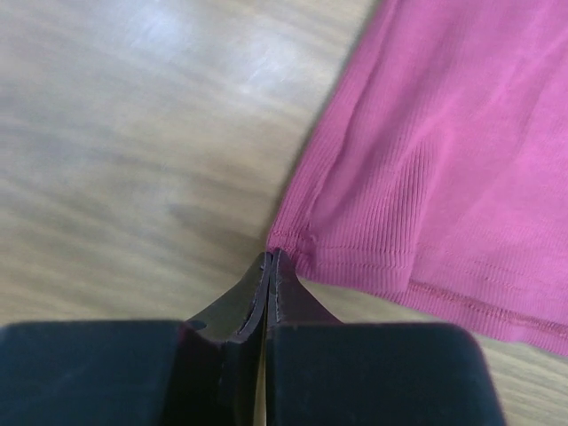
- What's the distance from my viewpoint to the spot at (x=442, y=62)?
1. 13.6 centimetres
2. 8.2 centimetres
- 1.
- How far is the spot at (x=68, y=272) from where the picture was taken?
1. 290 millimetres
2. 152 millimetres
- 2.
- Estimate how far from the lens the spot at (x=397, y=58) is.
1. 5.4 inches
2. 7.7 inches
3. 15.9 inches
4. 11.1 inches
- 1.
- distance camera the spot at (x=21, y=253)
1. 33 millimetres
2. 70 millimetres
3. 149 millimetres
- 3.
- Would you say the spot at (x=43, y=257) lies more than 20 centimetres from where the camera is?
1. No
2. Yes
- 1.
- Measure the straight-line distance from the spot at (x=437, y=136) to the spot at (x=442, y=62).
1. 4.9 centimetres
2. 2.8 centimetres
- 2.
